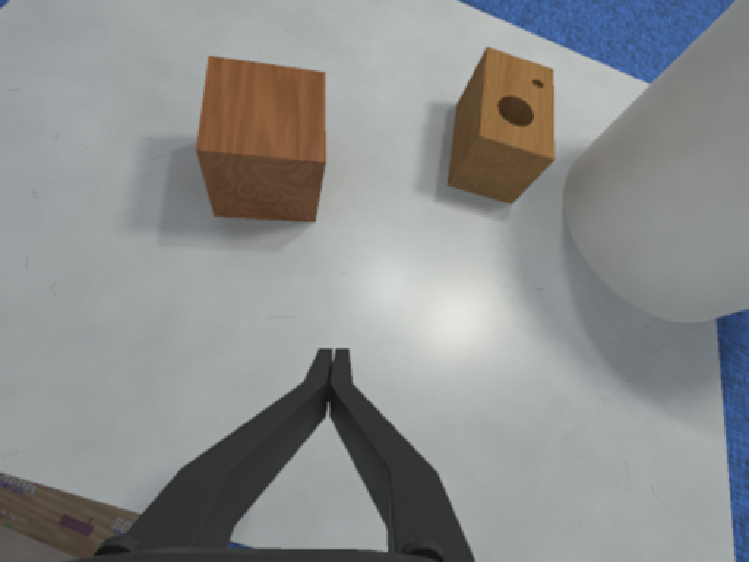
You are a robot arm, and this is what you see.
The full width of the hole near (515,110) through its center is 2.4 centimeters.
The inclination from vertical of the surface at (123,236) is 90°.
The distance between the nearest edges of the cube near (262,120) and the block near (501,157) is 9.0 centimeters.
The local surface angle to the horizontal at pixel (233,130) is 0°.
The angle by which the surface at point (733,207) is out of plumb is 0°.
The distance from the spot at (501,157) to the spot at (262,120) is 14.1 centimeters.
